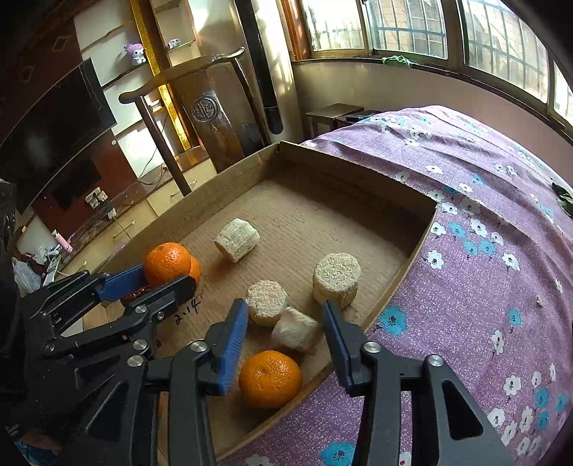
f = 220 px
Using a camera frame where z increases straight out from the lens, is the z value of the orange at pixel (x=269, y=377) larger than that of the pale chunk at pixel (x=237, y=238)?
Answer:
no
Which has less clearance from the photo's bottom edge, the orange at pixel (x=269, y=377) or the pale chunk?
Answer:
the orange
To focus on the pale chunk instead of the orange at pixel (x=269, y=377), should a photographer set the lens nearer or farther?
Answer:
farther
